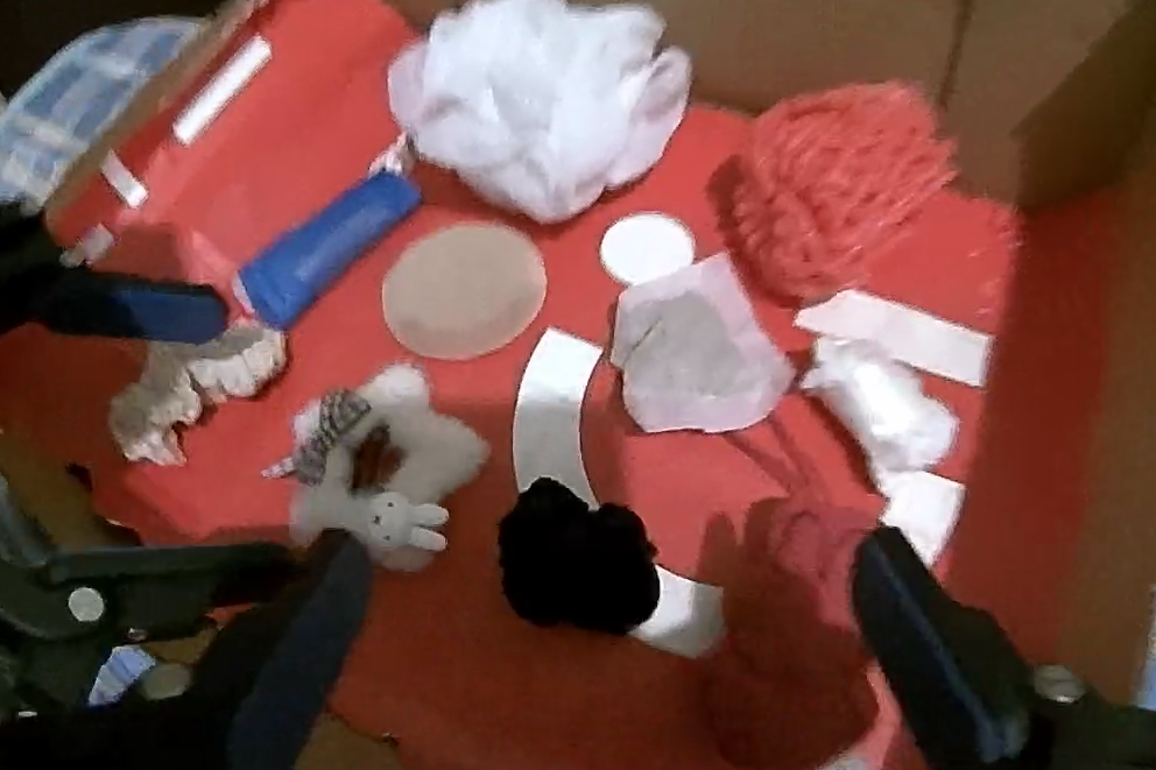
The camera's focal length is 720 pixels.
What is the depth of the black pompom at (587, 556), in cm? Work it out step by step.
Physical size ≈ 3.9 cm
Endpoints: (499, 546), (654, 565)
Apparent size = √((654 - 499)² + (565 - 546)²) = 156 px
Distance = focal length · physical size / apparent size = 720 · 3.9 / 156 = 18.0 cm
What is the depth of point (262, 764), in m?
0.067
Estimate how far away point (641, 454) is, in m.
0.205
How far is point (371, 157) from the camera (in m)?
0.285
